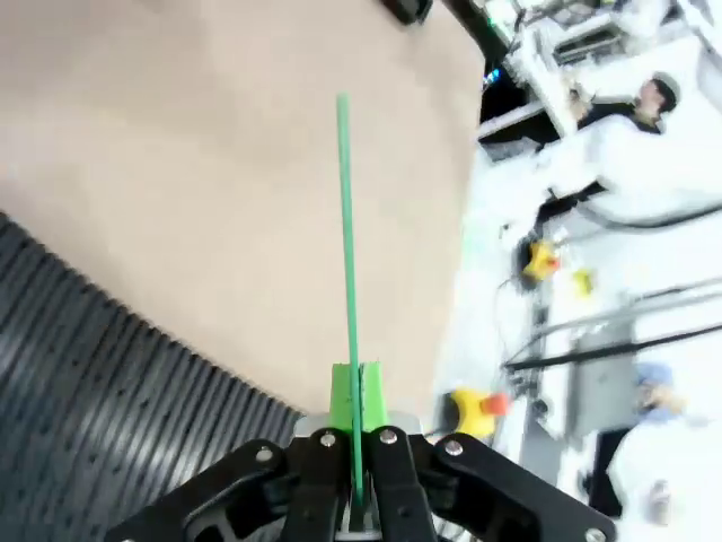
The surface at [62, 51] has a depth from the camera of eight inches.
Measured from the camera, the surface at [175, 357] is nine inches away.
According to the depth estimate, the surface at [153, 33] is eleven inches from the camera.
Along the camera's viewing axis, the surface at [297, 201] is fourteen inches out.
